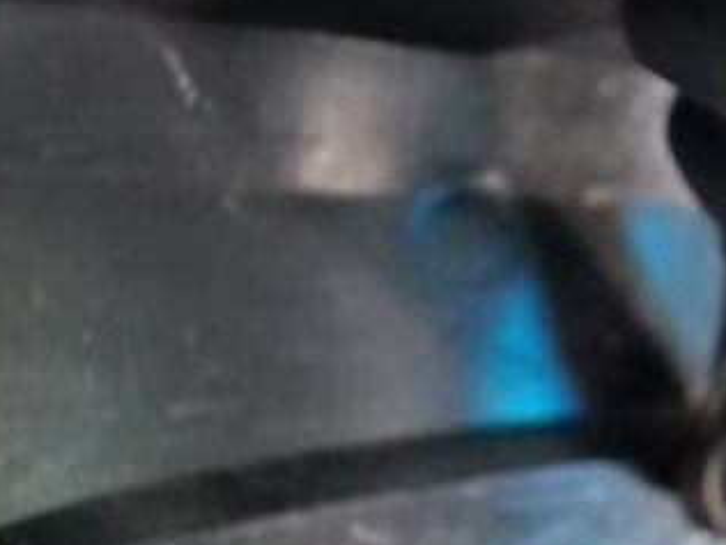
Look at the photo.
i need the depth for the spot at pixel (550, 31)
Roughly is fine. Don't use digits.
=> nine centimetres
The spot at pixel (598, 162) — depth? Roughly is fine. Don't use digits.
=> nine centimetres
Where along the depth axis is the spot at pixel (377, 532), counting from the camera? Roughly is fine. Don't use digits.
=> nine centimetres
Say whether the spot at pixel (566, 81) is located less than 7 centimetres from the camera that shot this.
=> nope
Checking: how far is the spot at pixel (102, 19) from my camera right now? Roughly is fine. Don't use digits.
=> eight centimetres
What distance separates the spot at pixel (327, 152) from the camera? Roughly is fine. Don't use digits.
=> nine centimetres
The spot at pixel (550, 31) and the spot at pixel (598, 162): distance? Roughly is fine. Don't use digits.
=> two centimetres
